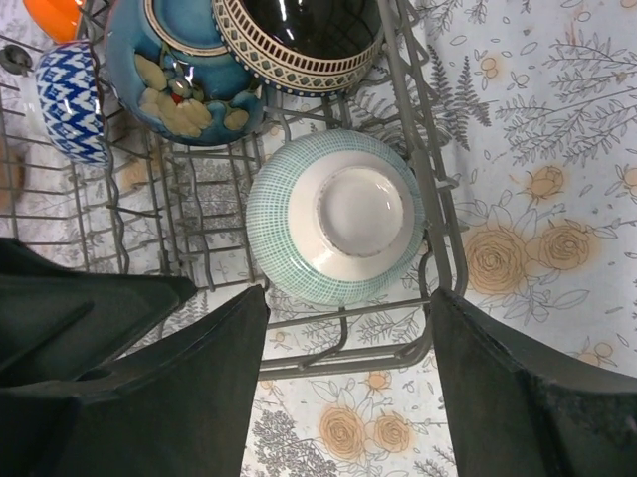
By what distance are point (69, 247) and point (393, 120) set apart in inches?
16.63

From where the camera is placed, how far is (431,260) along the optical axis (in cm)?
28.4

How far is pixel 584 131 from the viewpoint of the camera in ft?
0.77

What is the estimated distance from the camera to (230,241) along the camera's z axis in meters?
0.38

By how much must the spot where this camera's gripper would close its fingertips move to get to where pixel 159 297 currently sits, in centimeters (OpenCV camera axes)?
(-8.4, 0.8, 5.9)

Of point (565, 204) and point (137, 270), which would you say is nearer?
point (565, 204)

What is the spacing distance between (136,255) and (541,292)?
38.0 centimetres

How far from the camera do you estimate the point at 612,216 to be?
0.23 metres

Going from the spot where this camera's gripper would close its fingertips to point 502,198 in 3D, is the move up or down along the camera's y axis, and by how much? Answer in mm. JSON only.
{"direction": "up", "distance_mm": 45}

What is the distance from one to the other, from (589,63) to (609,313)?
0.14 meters

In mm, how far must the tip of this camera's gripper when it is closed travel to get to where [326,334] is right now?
188

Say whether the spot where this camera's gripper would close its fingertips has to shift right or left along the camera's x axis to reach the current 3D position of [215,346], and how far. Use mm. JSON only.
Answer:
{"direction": "left", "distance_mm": 33}

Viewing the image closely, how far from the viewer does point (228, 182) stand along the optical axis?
0.38 metres

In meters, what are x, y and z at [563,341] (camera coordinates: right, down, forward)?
(0.144, 0.060, 0.240)

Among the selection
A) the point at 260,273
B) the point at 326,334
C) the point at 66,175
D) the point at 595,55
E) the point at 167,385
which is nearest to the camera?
the point at 167,385

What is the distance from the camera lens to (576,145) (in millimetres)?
237

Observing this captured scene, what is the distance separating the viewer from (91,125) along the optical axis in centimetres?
37.1

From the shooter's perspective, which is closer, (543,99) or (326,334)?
(543,99)

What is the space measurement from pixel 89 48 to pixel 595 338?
1.422 feet

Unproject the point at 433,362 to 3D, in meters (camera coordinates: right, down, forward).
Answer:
(0.077, 0.083, 0.283)

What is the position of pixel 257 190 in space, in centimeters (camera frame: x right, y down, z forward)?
(-3.4, -2.7, 24.9)

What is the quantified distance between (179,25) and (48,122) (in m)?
0.18

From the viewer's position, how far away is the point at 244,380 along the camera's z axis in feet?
0.39

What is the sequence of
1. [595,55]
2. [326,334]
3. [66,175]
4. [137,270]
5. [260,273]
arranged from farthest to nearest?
[66,175] → [137,270] → [260,273] → [326,334] → [595,55]

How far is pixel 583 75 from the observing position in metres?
0.24

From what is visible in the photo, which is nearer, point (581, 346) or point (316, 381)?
point (581, 346)

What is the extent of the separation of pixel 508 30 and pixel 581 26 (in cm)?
4.1
